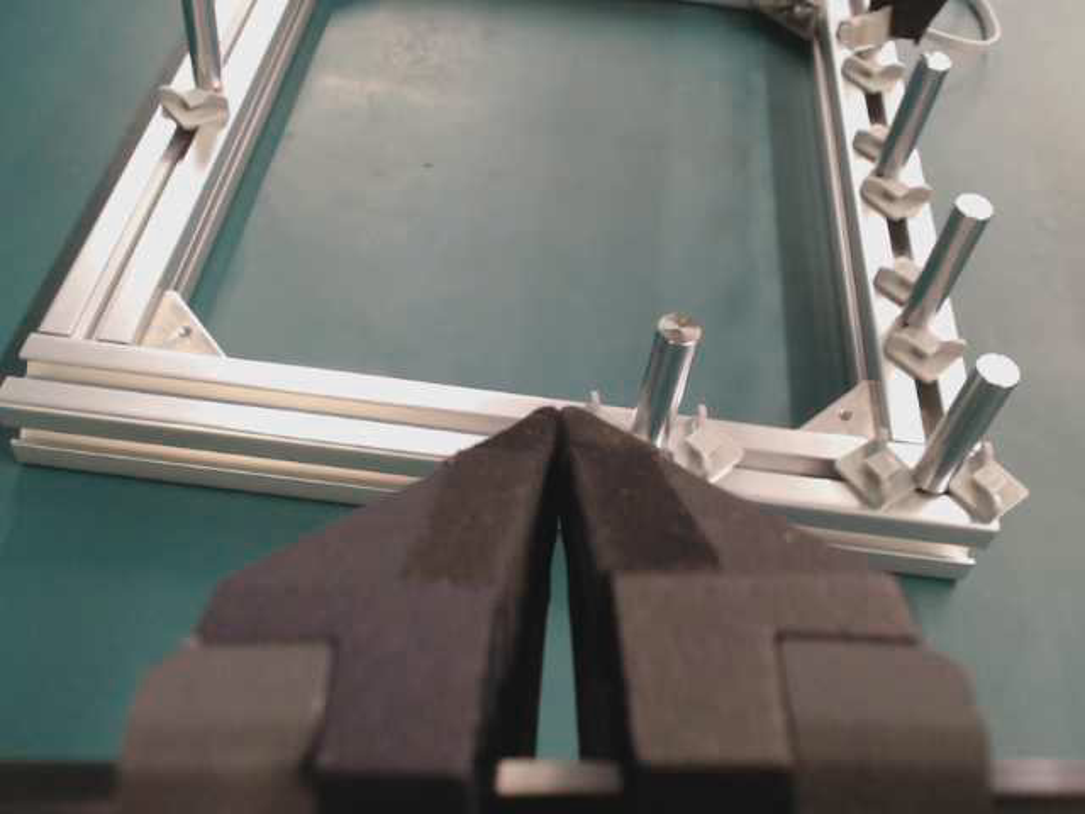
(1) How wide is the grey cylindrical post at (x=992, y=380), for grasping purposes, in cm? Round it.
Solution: 1
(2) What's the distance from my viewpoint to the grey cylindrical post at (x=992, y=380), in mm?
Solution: 291
